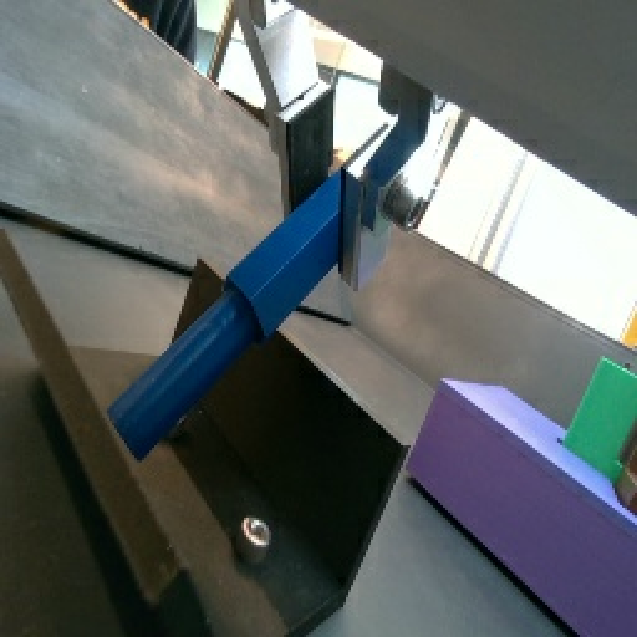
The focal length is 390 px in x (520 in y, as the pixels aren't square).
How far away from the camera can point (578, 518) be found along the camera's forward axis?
192 mm

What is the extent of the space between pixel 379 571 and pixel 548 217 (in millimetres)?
543

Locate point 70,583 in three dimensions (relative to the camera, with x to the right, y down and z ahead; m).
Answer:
(-0.056, 0.047, 0.090)

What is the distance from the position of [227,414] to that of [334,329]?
0.368m

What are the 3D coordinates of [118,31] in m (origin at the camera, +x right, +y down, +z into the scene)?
(-0.186, -0.207, 0.369)

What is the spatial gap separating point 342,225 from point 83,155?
0.262 meters

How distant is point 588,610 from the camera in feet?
0.612

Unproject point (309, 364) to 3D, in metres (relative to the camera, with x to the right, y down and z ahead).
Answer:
(-0.001, 0.013, 0.142)

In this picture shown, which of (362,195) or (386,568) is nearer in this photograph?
(362,195)

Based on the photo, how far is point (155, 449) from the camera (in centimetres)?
13.4

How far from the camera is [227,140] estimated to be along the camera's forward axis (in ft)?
1.530

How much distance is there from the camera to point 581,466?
24.0 centimetres

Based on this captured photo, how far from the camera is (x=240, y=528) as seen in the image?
0.117 metres

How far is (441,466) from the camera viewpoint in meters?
0.232

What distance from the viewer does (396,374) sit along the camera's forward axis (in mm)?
495

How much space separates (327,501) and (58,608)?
78mm

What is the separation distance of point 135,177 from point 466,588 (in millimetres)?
332

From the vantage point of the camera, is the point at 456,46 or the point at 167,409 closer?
the point at 456,46

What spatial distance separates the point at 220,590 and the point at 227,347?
2.02 inches

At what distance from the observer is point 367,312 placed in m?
0.605

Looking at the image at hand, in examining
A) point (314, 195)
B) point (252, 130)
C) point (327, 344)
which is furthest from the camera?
point (252, 130)

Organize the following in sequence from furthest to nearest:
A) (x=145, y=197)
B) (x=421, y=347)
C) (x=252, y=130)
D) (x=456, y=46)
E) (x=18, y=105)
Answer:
(x=421, y=347), (x=252, y=130), (x=145, y=197), (x=18, y=105), (x=456, y=46)
